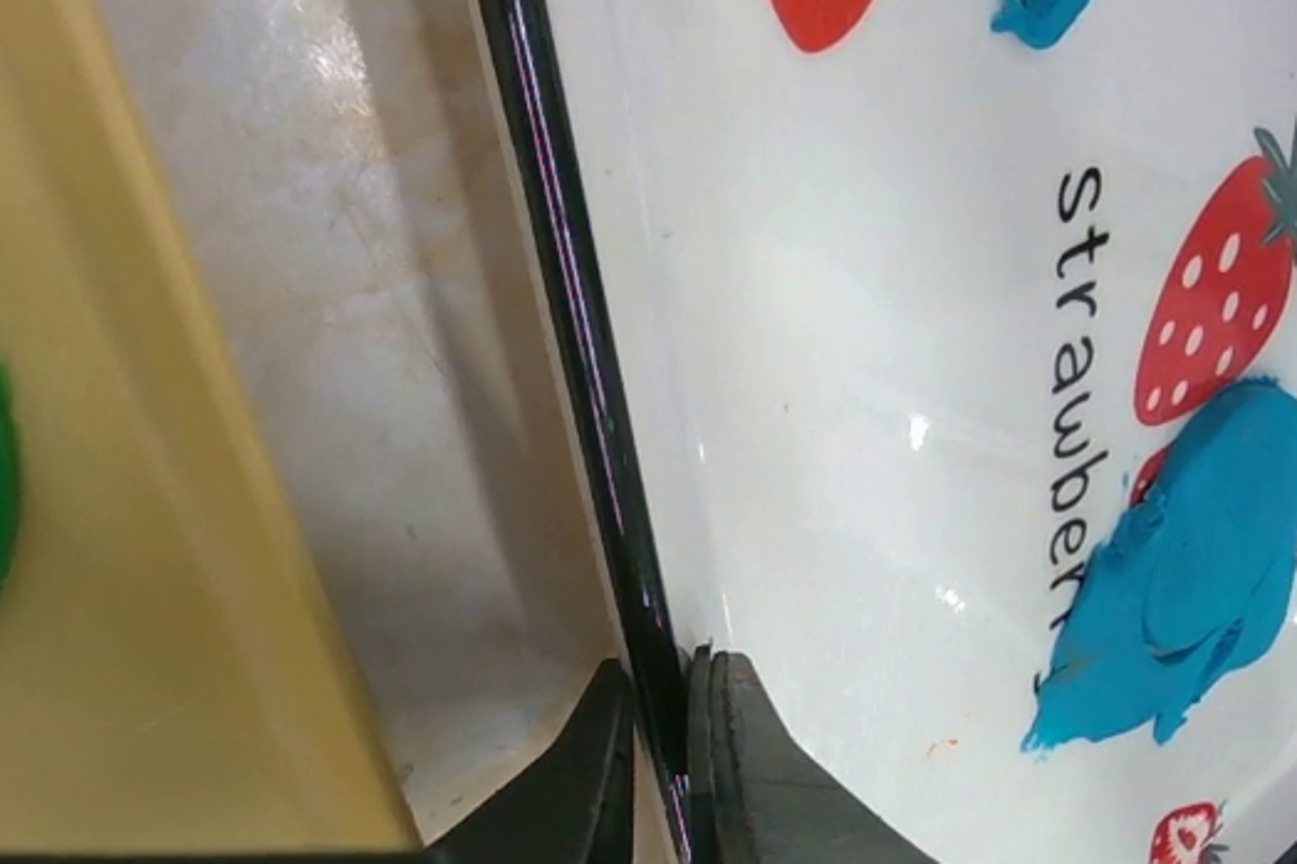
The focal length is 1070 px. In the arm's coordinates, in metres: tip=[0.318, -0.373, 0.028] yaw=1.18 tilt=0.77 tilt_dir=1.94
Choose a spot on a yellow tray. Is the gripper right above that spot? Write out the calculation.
Yellow tray: at (147, 721)
Where the gripper would land: (678, 681)
Gap right in the picture: about -0.065 m
Gap up in the picture: about 0.012 m, ignoring height (the point only appears below the landing spot because of the viewpoint)
Picture right, in the arm's axes = (cos(yaw), sin(yaw)) = (cos(1.18), sin(1.18)) = (0.381, 0.925)
Picture up, in the arm's axes = (-sin(yaw), cos(yaw)) = (-0.925, 0.381)
Move = gap right * picture right + gap up * picture up = -0.065 * (0.381, 0.925) + 0.012 * (-0.925, 0.381) = (-0.036, -0.056) m
New position = tip + move = (0.318, -0.373) + (-0.036, -0.056) = (0.282, -0.429) m
Distance to move = sqrt((-0.036)^2 + (-0.056)^2) = 0.067 m
Lined up (within 0.02 m)? 0.067 >= 0.02, so no
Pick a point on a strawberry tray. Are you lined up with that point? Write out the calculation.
Strawberry tray: at (934, 246)
Where the gripper would land: (678, 681)
Gap right in the picture: about 0.049 m
Gap up in the picture: about 0.056 m
Picture right, in the arm's axes = (cos(yaw), sin(yaw)) = (cos(1.18), sin(1.18)) = (0.381, 0.925)
Picture up, in the arm's axes = (-sin(yaw), cos(yaw)) = (-0.925, 0.381)
Move = gap right * picture right + gap up * picture up = 0.049 * (0.381, 0.925) + 0.056 * (-0.925, 0.381) = (-0.033, 0.067) m
New position = tip + move = (0.318, -0.373) + (-0.033, 0.067) = (0.285, -0.306) m
Distance to move = sqrt((-0.033)^2 + 0.067^2) = 0.075 m
Lined up (within 0.02 m)? 0.075 >= 0.02, so no
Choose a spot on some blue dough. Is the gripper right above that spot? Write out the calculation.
Blue dough: at (1189, 578)
Where the gripper would land: (678, 681)
Gap right in the picture: about 0.144 m
Gap up in the picture: about -0.021 m, ignoring height (the point only appears above the landing spot because of the viewpoint)
Picture right, in the arm's axes = (cos(yaw), sin(yaw)) = (cos(1.18), sin(1.18)) = (0.381, 0.925)
Picture up, in the arm's axes = (-sin(yaw), cos(yaw)) = (-0.925, 0.381)
Move = gap right * picture right + gap up * picture up = 0.144 * (0.381, 0.925) + (-0.021) * (-0.925, 0.381) = (0.074, 0.125) m
New position = tip + move = (0.318, -0.373) + (0.074, 0.125) = (0.392, -0.248) m
Distance to move = sqrt(0.074^2 + 0.125^2) = 0.145 m
Lined up (within 0.02 m)? 0.145 >= 0.02, so no
